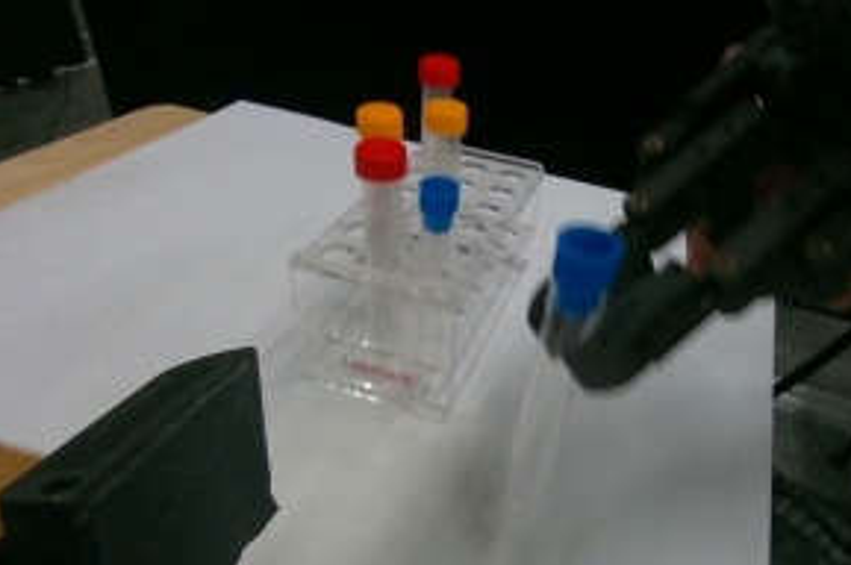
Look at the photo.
How long do you think the blue cap located at (590, 242) is? Tell me briefly.
Answer: Around 2.2 centimeters, longest side.
Would the blue cap located at (590, 242) go between two walls 3 centimeters apart? (yes/no)
Answer: yes
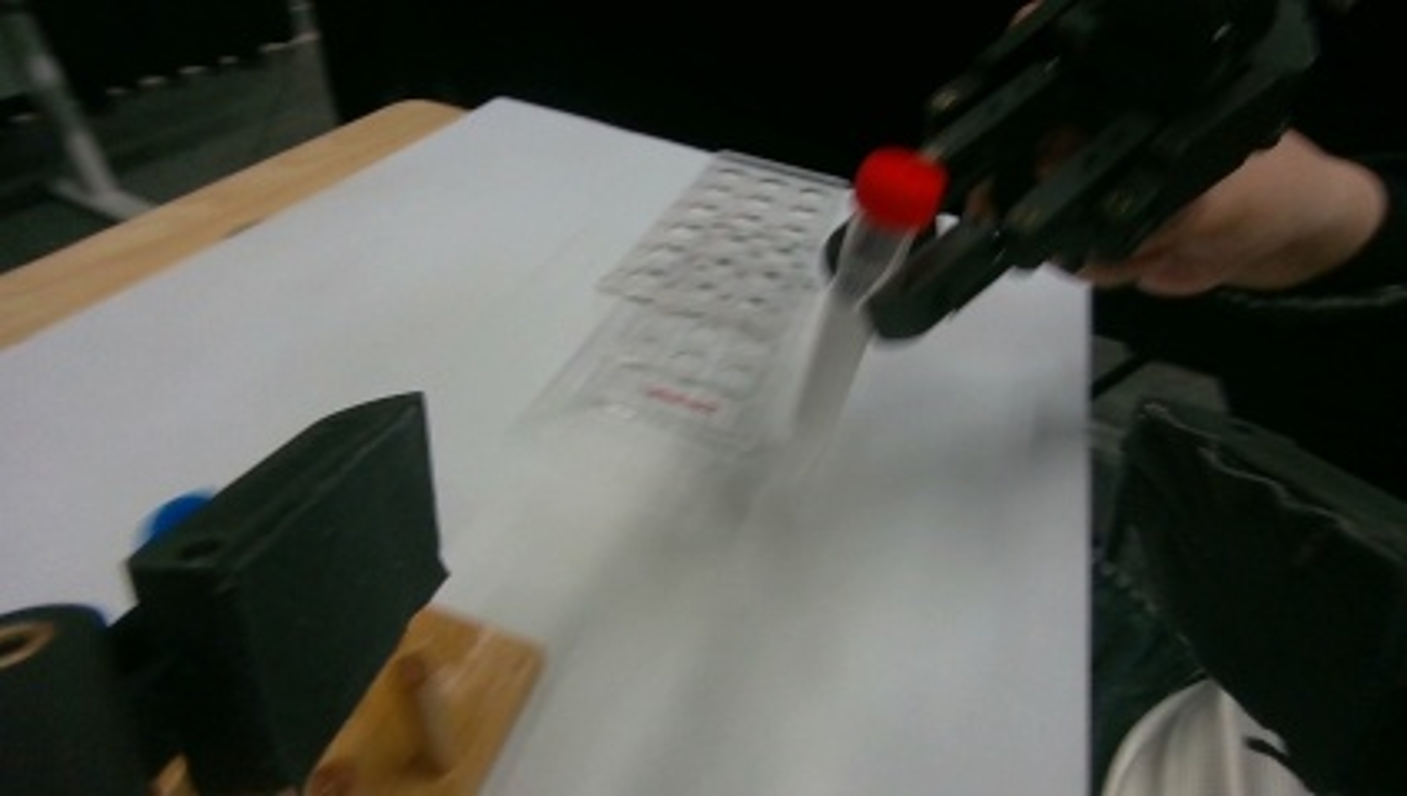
Would the red cap located at (900, 184) go between two walls 5 centimeters apart? (yes/no)
Answer: yes
